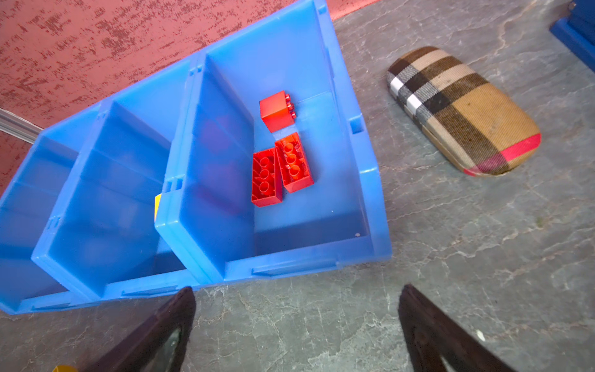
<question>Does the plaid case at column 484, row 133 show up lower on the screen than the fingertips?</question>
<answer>no</answer>
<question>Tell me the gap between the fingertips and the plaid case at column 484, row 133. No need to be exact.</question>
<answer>21 cm</answer>
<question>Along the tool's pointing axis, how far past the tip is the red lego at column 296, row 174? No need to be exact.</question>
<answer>15 cm</answer>
